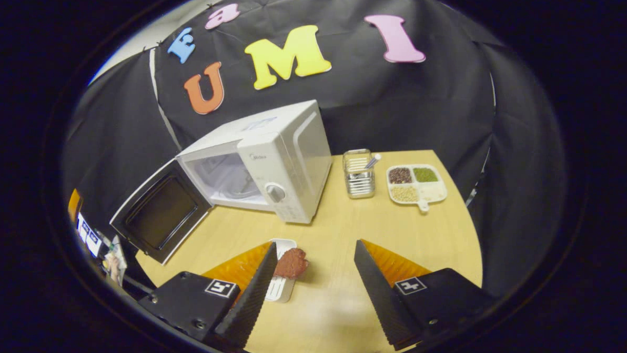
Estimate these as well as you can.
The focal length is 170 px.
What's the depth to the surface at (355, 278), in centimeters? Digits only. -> 26.8
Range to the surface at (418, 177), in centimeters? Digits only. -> 43.5
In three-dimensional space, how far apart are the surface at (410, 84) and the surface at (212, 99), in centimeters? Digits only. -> 94.2
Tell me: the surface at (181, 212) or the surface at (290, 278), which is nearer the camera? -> surface at (290, 278)
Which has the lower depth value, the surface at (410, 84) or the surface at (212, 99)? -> surface at (410, 84)
